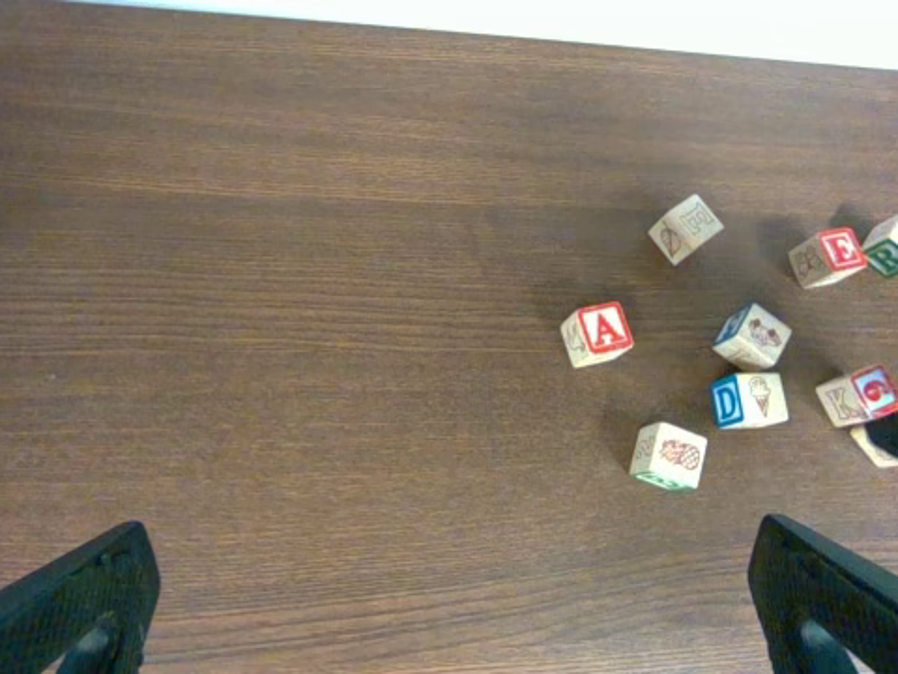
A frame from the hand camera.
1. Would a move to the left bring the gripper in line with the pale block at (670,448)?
No
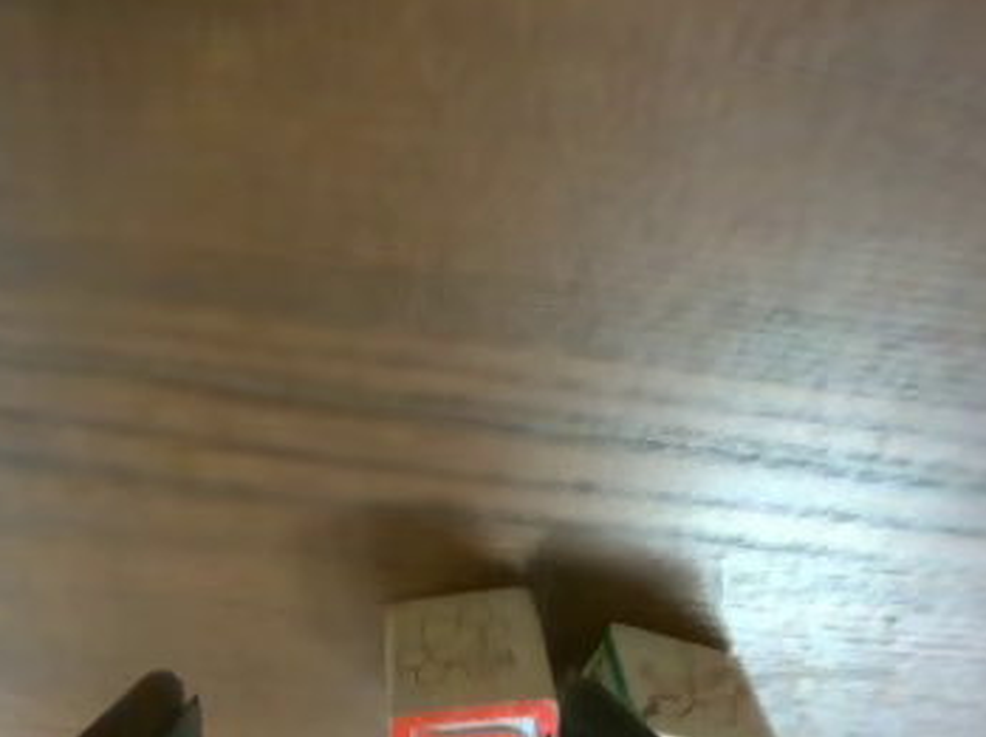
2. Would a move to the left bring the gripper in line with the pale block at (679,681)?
No
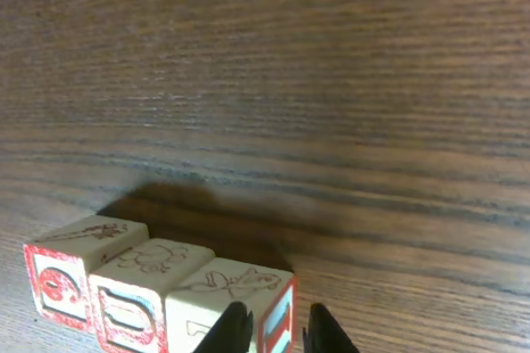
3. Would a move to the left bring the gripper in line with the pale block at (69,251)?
Yes
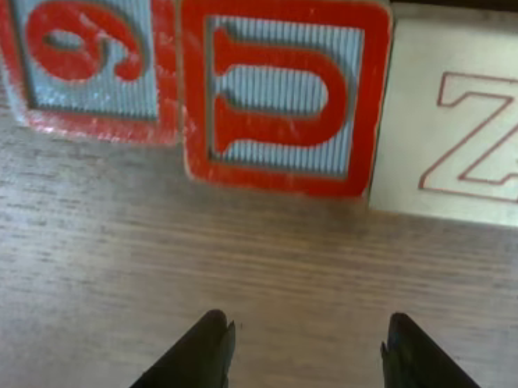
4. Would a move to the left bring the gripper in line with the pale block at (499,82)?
No
